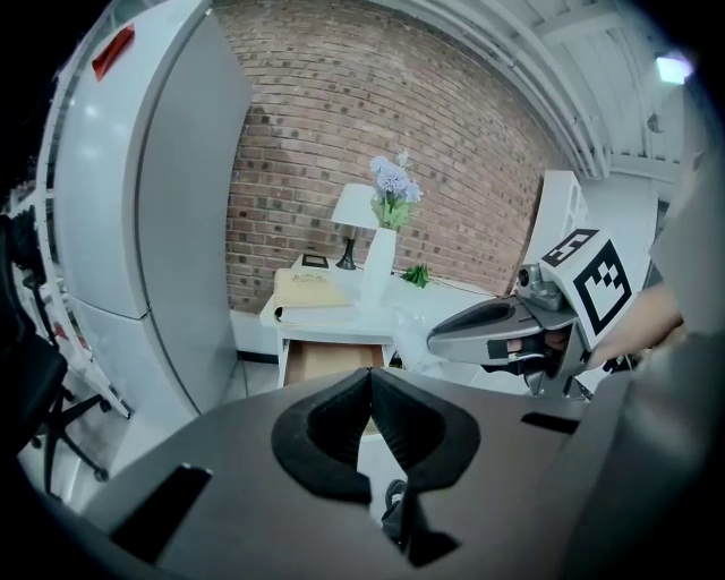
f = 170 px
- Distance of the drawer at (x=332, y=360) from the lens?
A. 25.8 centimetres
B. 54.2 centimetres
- B
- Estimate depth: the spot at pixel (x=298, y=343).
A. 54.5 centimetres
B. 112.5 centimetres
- A
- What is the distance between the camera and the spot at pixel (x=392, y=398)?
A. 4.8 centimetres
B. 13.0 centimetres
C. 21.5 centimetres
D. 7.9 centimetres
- D
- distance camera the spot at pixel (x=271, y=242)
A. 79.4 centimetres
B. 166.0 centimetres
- A
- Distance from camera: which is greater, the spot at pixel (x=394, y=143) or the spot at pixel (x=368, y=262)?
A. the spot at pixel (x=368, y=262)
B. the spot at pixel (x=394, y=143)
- B
